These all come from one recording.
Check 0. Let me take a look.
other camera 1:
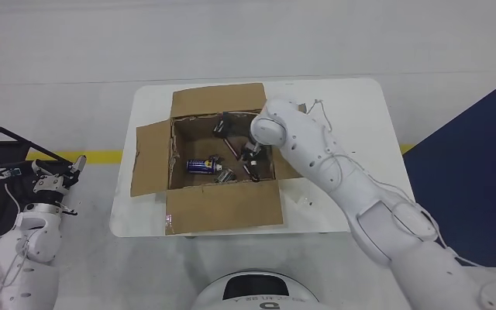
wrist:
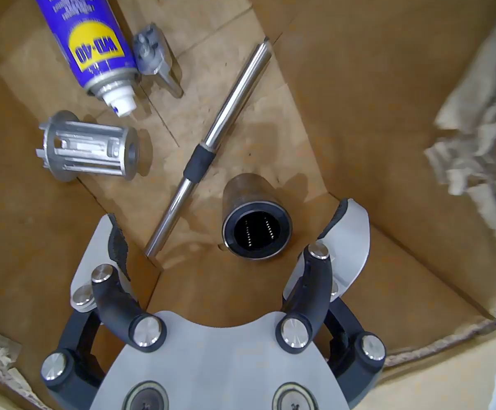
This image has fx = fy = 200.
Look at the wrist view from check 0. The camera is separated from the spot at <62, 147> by 147 mm.
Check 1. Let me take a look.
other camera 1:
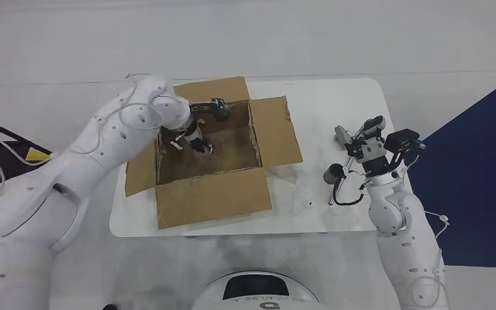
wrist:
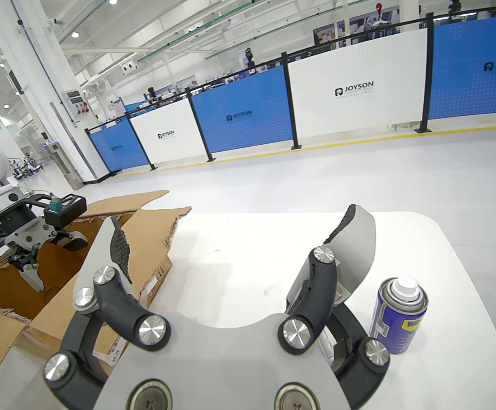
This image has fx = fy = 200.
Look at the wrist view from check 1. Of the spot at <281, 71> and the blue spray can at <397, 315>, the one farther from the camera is the spot at <281, 71>.
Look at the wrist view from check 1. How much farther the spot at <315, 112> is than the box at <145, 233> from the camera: 2171 mm.
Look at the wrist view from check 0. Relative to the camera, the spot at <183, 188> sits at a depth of 204 mm.
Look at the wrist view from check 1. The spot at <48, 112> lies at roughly 3066 mm from the camera.
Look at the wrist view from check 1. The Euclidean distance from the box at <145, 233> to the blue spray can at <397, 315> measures 334 mm.
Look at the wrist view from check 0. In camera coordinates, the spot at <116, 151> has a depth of 156 mm.
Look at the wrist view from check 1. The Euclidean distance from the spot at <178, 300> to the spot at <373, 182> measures 1785 mm.
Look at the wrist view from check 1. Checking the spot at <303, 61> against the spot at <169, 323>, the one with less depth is the spot at <169, 323>.
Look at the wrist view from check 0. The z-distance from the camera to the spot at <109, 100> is 141 mm.
